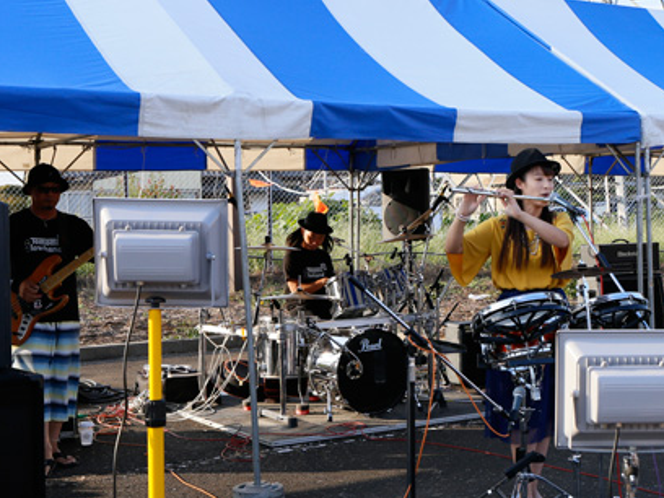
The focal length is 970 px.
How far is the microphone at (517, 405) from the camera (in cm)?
446.9
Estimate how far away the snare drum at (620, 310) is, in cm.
459.0
